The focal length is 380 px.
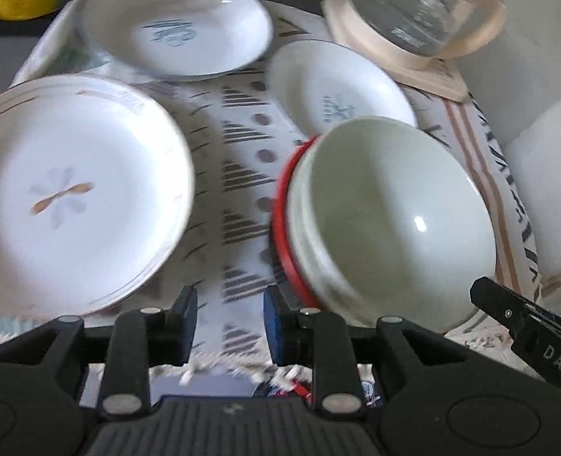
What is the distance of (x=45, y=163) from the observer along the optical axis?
0.256 metres

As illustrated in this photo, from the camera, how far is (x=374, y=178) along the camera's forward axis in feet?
0.934

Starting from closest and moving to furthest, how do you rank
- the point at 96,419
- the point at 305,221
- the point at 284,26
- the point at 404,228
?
the point at 96,419, the point at 305,221, the point at 404,228, the point at 284,26

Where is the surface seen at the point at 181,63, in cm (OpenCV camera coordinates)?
(-9.9, -17.0, 35.1)

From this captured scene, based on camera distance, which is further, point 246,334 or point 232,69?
point 232,69

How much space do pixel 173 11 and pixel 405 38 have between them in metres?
0.286

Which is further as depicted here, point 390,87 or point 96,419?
point 390,87

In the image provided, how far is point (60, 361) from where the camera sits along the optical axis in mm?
67

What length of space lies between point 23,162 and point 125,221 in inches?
4.07

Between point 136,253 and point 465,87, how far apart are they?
524 millimetres

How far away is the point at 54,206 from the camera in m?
0.249

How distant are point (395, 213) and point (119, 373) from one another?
264 millimetres

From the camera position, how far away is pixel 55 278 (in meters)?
0.229

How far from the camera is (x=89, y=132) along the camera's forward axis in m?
0.277

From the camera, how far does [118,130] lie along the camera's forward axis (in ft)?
0.928

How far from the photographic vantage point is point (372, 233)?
0.966 feet

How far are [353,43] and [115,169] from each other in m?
0.338

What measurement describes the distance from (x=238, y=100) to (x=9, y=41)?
10.64 inches

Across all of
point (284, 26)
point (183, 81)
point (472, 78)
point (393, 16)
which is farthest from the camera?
point (472, 78)

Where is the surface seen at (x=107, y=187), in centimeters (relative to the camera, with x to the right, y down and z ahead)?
(-13.4, -3.1, 26.9)

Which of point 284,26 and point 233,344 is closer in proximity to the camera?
point 233,344

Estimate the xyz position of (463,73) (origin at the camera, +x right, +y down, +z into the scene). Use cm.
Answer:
(43.4, -34.5, 74.4)

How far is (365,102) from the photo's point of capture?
1.381 ft
